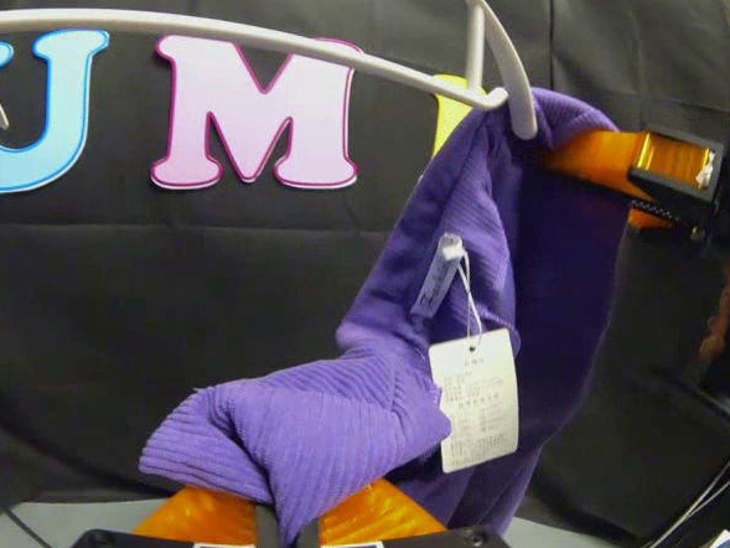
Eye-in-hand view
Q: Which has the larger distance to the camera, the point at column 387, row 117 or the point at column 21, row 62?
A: The point at column 387, row 117
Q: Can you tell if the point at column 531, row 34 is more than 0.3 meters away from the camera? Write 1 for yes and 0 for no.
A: 1
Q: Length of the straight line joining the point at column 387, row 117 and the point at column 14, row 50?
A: About 0.663 meters
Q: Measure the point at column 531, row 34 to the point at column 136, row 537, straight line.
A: About 1.068 meters
